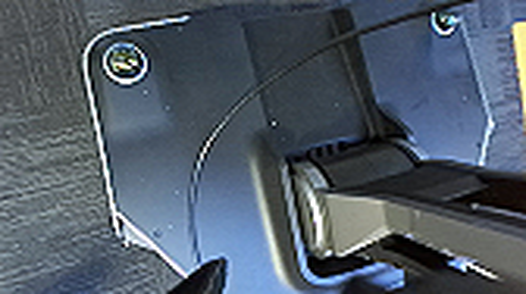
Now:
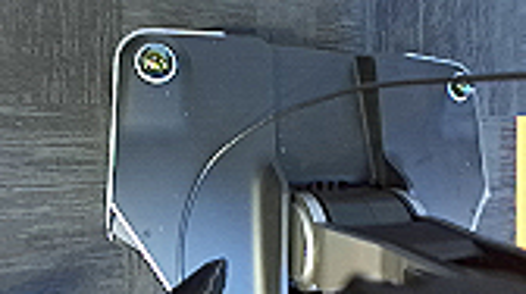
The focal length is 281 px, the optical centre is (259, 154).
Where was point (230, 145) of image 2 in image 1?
[219, 130]
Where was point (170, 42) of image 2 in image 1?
[134, 38]
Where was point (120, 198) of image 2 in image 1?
[123, 204]
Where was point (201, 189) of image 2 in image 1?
[201, 179]
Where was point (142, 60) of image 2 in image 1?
[111, 64]
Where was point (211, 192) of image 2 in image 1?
[211, 181]
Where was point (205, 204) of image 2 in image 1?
[208, 194]
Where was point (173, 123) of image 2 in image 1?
[158, 120]
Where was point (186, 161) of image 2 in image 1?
[179, 155]
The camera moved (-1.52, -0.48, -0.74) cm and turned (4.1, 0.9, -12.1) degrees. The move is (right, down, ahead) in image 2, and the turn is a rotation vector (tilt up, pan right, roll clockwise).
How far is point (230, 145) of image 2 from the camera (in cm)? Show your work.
Same point in image 1: (219, 130)
Lens distortion: small
Corrected for the turn = (219, 130) rotated by (-4.1, -0.9, 12.1) degrees = (219, 142)
Disparity in x = 219 - 230 = -11 px
Pixels from centre = 219 - 259 = -40 px
Depth = (focal length × move right - pixels from centre × move ahead) / disparity = (281 × (-1.52) - (-40) × (-0.74)) / (-11) = (-427.12 - 29.6) / (-11) = -456.72 / (-11) = 41.5 cm
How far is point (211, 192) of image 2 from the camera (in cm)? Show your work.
Same point in image 1: (211, 181)
Lens distortion: small
Corrected for the turn = (211, 181) rotated by (-4.1, -0.9, 12.1) degrees = (199, 190)
Disparity in x = 199 - 211 = -12 px
Pixels from centre = 199 - 259 = -60 px
Depth = (focal length × move right - pixels from centre × move ahead) / disparity = (281 × (-1.52) - (-60) × (-0.74)) / (-12) = (-427.12 - 44.4) / (-12) = -471.52 / (-12) = 39.3 cm
